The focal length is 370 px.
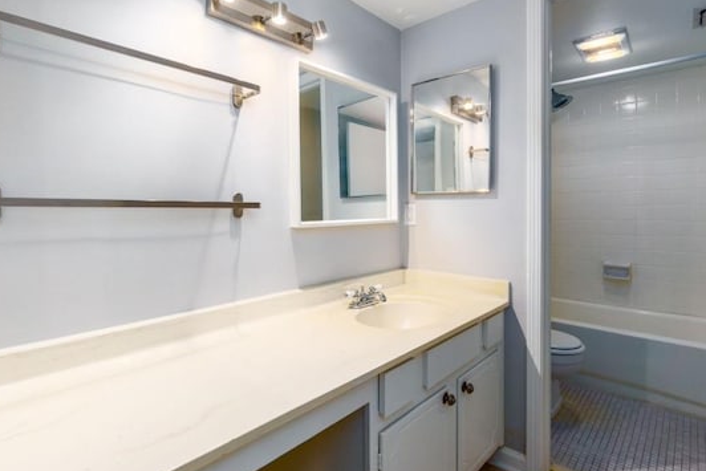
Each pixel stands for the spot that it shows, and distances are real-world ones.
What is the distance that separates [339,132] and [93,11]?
96 cm

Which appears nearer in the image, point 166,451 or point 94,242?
point 166,451

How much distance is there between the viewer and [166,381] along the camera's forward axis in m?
0.90

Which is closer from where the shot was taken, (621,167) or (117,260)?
(117,260)

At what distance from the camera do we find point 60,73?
2.97ft

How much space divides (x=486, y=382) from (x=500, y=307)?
1.03 feet

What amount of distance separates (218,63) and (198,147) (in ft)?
1.00

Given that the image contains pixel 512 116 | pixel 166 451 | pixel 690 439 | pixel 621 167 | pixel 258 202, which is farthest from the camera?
pixel 621 167

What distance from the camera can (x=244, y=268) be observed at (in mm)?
1322

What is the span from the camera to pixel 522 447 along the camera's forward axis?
5.57 feet

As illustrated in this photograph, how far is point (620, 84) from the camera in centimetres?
272

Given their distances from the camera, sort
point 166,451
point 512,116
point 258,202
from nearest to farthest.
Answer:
point 166,451 → point 258,202 → point 512,116

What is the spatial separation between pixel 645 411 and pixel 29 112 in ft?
10.3

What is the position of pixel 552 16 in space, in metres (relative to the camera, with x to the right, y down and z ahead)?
(0.95, -1.04, 1.72)

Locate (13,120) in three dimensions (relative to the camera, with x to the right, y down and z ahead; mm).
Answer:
(-805, -275, 846)

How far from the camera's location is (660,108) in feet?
8.50

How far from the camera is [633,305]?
9.12ft

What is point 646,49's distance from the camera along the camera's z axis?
2.22m

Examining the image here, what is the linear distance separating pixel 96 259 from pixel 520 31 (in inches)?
71.8

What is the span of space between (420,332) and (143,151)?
1.03m

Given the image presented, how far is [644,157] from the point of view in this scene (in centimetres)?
267

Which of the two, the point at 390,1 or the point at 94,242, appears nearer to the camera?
the point at 94,242

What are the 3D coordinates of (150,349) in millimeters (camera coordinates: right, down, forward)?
(-583, 327, 1068)
